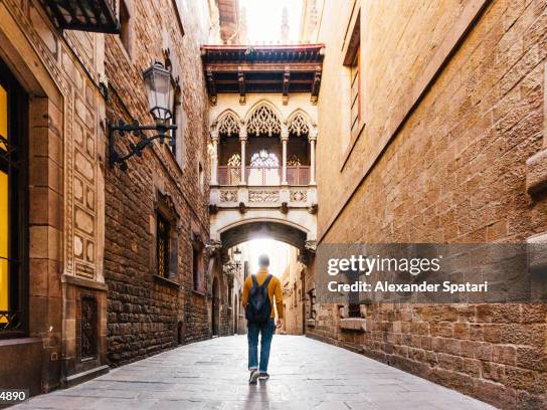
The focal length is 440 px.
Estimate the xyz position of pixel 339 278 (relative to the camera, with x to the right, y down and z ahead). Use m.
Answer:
(1.78, 2.00, 12.00)

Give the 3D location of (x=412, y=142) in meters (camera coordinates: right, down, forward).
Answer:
(1.83, -0.83, 5.87)

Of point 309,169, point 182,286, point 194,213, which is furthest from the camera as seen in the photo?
point 309,169

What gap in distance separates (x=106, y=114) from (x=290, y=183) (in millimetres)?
12314

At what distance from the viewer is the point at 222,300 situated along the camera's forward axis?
1994 cm

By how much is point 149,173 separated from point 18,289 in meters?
4.12

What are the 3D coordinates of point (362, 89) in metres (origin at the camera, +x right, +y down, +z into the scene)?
(1.84, -2.38, 9.18)

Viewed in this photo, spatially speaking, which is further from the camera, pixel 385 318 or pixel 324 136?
pixel 324 136

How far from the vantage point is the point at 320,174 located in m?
16.1

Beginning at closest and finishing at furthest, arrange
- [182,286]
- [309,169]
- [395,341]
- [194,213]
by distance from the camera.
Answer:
[395,341], [182,286], [194,213], [309,169]

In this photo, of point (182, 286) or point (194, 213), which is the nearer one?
point (182, 286)

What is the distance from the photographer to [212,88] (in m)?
17.1

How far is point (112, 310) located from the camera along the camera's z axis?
5743 millimetres

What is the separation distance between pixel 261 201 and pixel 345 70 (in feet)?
22.0

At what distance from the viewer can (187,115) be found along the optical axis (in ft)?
39.9

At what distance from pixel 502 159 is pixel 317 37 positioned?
1629cm

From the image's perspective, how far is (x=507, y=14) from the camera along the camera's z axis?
358cm

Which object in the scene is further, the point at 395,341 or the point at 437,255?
the point at 395,341

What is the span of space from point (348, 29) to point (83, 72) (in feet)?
24.5

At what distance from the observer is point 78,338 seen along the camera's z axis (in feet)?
15.0

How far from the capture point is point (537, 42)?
3171 mm

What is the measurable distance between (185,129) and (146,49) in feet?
12.5

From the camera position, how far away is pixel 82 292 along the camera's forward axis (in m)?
4.71
